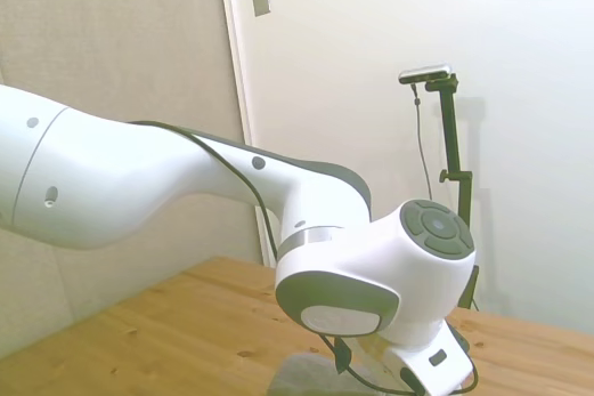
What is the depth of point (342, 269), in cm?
38.1
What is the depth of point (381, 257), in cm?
37.7
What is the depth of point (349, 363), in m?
0.64
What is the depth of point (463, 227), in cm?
38.4
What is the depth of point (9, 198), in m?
0.32
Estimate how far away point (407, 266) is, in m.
0.37
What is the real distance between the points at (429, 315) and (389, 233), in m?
0.09
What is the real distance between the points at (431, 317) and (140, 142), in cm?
29.7
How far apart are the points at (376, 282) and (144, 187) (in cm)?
20.7
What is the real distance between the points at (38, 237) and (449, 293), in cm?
33.5
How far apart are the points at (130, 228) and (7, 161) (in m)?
0.10
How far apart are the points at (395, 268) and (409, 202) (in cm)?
6.1
